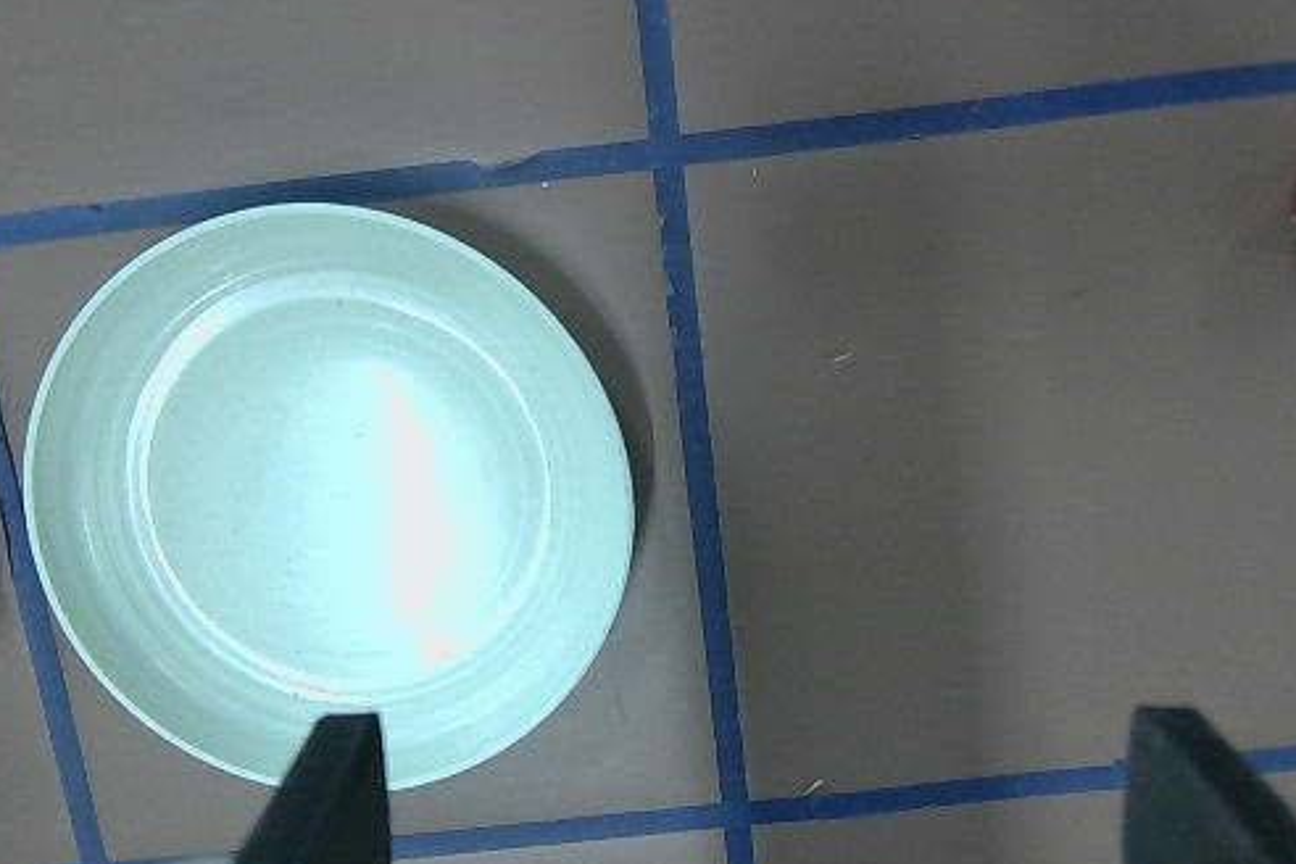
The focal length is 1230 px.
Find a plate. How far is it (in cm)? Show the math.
Location: (325, 459)
Edge pixels: (26, 482), (632, 506)
Apparent size = √((632 - 26)² + (506 - 482)²) = 606 px
True size ≈ 19.8 cm
Distance from the camera = focal length · true size / apparent size = 1230 · 19.8 / 606 = 40.2 cm
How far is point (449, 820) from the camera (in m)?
0.453
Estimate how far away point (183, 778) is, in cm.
45.0
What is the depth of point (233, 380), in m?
0.411
